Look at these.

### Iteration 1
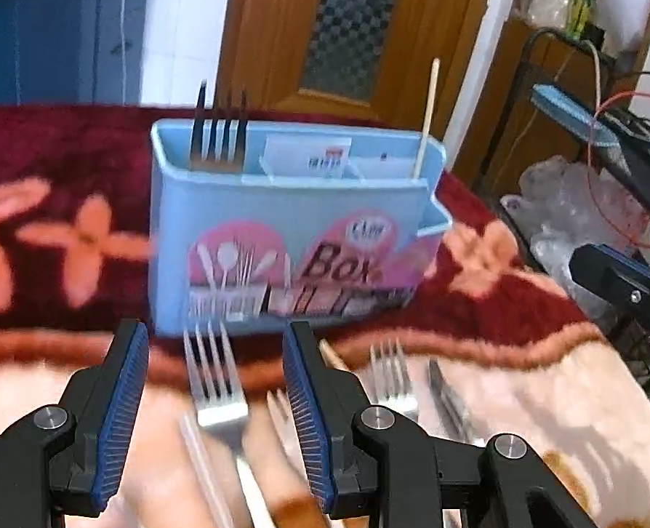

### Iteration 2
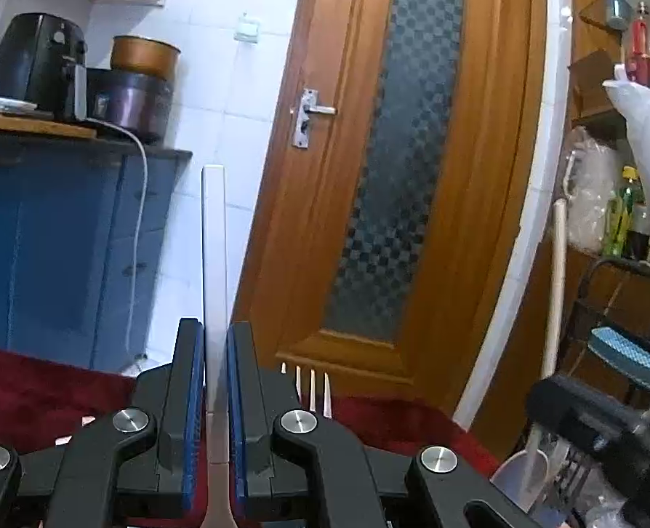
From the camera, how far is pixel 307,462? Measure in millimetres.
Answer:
78
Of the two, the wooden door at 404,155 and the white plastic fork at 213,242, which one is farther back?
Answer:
wooden door
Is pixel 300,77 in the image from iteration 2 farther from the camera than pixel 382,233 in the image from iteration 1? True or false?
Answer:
true
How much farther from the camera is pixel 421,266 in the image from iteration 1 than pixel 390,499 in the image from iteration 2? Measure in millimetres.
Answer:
230
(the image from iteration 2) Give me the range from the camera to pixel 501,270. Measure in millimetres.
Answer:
1427
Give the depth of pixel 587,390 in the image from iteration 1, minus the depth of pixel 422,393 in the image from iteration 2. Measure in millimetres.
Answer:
-1199
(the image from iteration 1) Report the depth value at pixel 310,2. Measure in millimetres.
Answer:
1262
